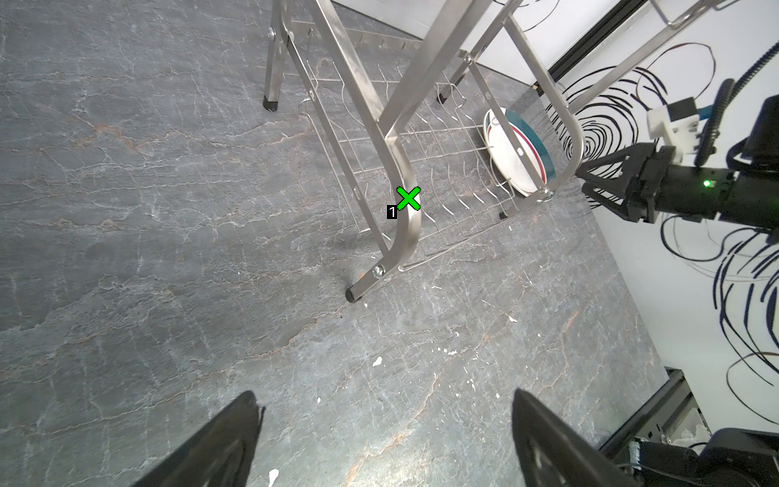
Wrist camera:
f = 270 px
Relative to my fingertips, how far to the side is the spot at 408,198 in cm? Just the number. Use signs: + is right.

1.5

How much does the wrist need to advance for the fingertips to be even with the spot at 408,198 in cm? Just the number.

10.2

